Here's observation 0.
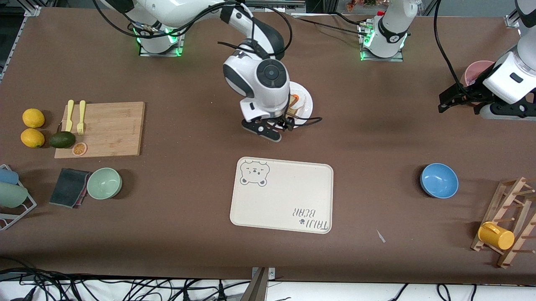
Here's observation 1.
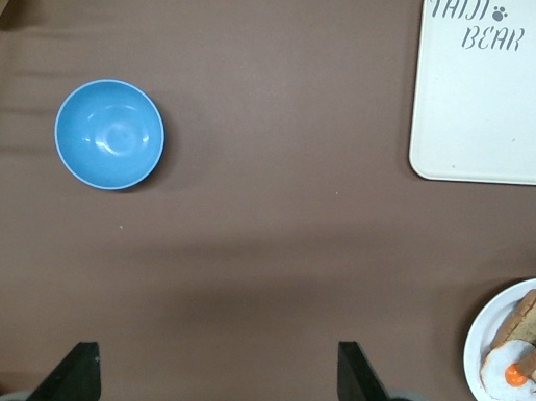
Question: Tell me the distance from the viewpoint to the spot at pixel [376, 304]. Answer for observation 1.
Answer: Roughly 58.2 centimetres from the viewpoint.

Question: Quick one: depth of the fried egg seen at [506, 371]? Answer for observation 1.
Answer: Maybe 57.3 centimetres.

